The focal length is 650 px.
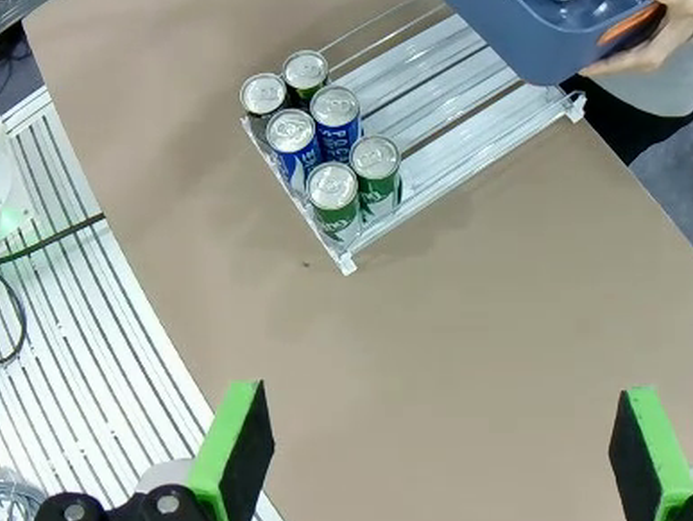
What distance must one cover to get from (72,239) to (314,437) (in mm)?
513

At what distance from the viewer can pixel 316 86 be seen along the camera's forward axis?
70.6 centimetres

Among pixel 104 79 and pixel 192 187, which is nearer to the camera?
pixel 192 187

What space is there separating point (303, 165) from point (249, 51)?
9.80 inches

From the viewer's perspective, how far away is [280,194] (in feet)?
2.63

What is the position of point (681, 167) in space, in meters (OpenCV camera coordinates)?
(0.987, -0.270, 1.714)

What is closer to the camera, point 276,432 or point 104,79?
point 276,432

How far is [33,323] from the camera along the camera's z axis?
3.030 feet

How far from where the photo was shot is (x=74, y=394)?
34.93 inches

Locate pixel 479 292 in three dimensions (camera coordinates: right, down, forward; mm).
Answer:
(155, 39, 746)

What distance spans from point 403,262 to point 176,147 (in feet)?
1.11

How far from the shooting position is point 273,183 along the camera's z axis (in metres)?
0.81

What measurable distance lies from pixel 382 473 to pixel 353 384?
107mm

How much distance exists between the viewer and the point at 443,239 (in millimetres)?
767

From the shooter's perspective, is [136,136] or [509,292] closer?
[509,292]

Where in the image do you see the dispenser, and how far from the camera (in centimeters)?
[450,92], 81.9 centimeters

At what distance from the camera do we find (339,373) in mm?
735

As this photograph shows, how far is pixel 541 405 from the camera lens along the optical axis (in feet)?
2.31
